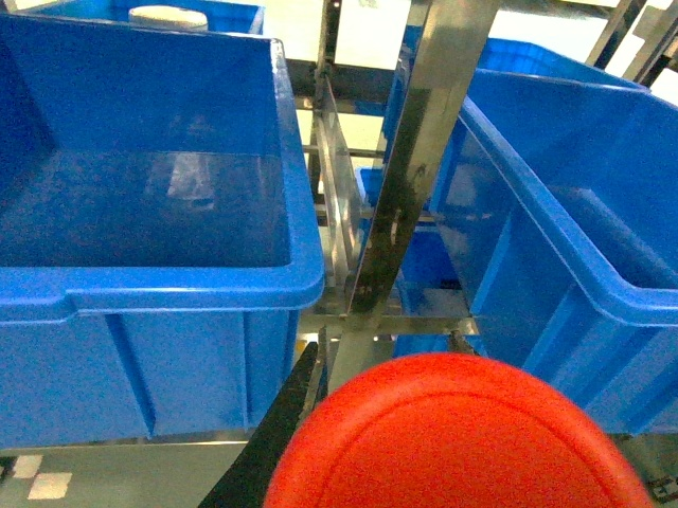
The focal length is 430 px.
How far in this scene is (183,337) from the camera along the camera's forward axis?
0.23 m

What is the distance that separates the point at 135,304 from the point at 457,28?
0.22 metres

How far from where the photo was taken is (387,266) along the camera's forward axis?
0.38 meters

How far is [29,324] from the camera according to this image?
0.18 m

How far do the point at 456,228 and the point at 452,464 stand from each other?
0.46 meters

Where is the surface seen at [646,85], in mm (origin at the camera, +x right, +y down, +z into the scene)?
(680, -406, 965)

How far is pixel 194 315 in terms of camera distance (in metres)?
0.22

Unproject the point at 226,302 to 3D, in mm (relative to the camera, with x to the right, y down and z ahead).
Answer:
(-58, 18, 204)

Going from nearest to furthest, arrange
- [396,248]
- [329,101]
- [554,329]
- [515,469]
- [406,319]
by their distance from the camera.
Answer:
[515,469] < [554,329] < [396,248] < [406,319] < [329,101]

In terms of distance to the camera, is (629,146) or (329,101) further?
(329,101)

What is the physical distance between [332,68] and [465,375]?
3.312ft

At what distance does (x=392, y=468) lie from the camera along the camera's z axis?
0.205ft

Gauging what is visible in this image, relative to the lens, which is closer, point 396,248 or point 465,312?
point 396,248

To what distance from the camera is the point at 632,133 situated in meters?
0.66

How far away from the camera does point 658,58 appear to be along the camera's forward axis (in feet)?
3.14

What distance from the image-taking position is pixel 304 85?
1.00 metres

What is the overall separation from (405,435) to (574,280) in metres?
0.25

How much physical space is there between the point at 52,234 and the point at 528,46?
3.345 ft

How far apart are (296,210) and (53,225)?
37.4 cm

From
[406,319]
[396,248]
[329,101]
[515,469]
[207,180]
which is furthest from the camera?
[329,101]

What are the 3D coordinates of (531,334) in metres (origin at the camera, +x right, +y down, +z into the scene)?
(0.141, 0.055, 0.328)

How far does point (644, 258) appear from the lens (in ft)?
1.92

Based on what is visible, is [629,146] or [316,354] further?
[629,146]
